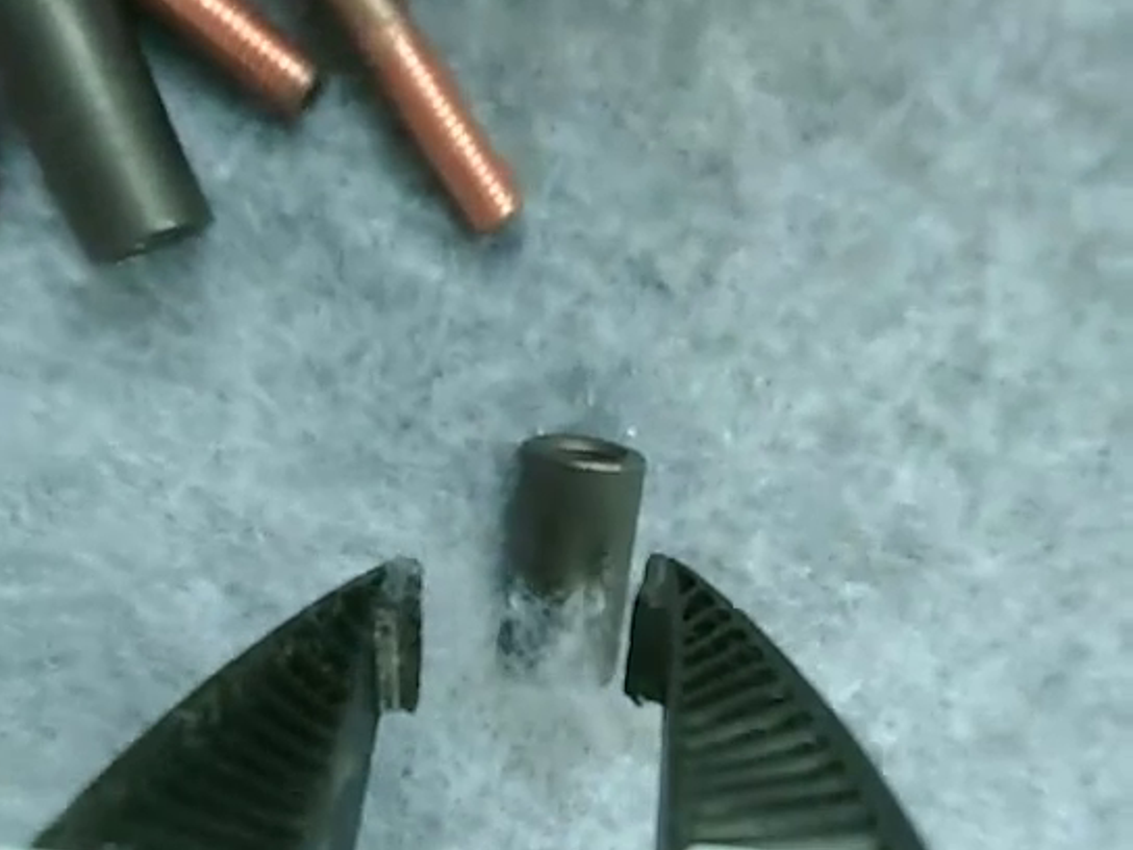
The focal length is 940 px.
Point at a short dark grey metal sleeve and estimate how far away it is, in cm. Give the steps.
Pixel: (71, 65)
Edge pixels: (27, 138), (155, 83)
Span in pixels = sqrt((155 - 27)^2 + (138 - 83)^2) = 139 px
Actual span ≈ 1.7 cm
Depth = focal length * actual span / span in pixels = 940 * 1.7 / 139 = 11.5 cm
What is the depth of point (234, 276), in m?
0.136
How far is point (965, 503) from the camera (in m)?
0.142
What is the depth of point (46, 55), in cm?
11.5
